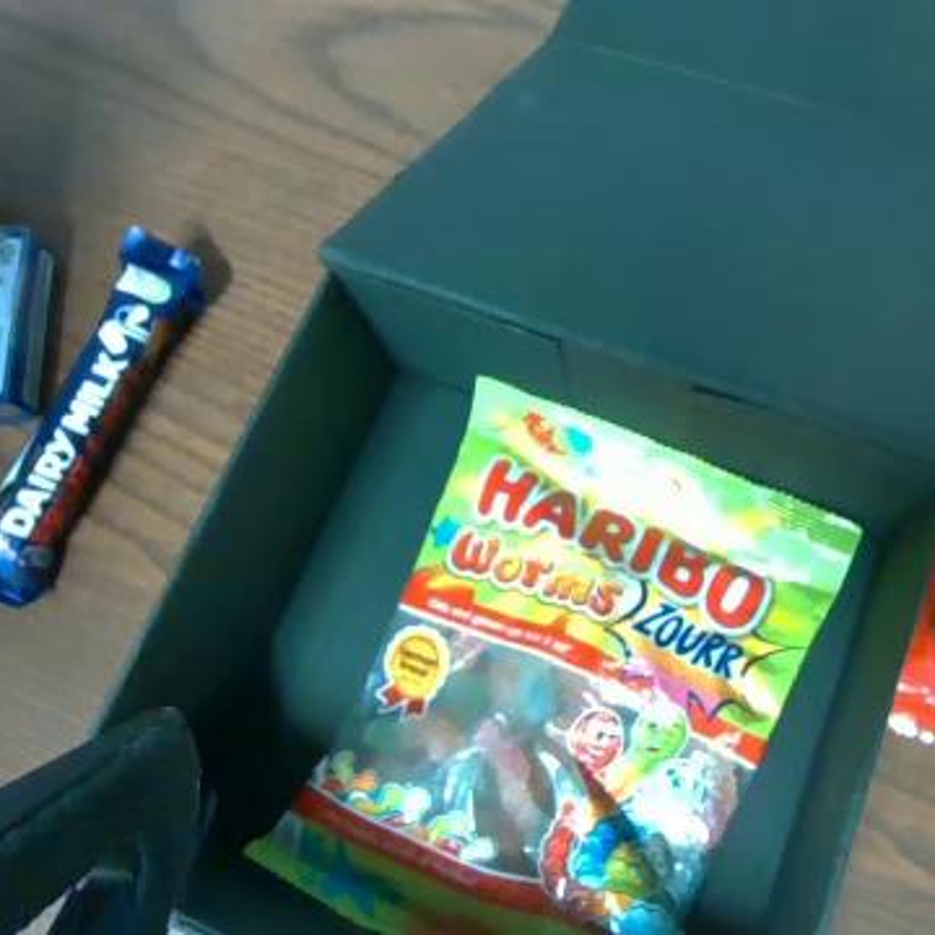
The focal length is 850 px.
How deep is the box seen at [686, 242] relative to the fingertips, in the gripper's pointing direction? A rough figure will do. Say it as you would aloud.
Twenty-one centimetres.

Is the box seen at [686, 242] located at the right of the gripper, in this picture? (Y/N)
Y.

How far should the hand move laterally to line up with the dark blue packet seen at [6, 559]? A rough figure will do. Say it as you would aloud.
Left twenty-one centimetres.

